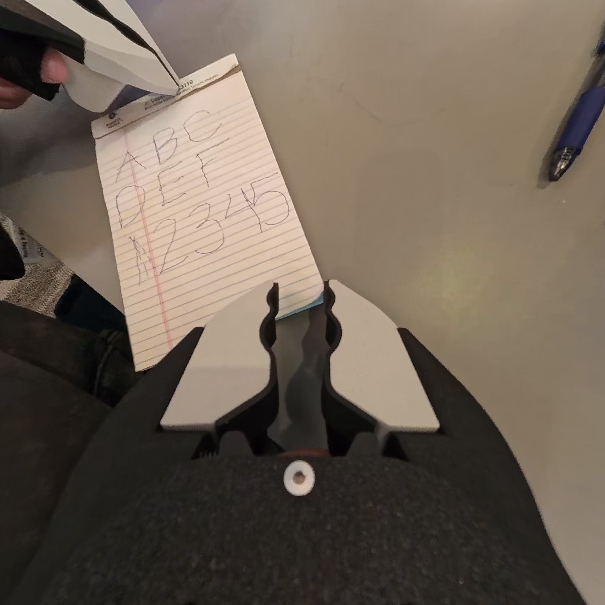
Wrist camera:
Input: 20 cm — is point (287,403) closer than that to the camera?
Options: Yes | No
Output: Yes
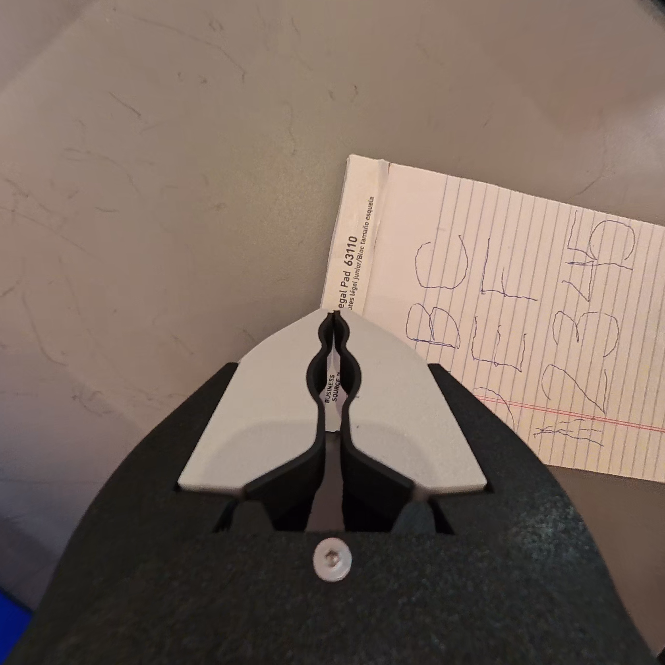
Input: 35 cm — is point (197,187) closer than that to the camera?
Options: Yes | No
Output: Yes
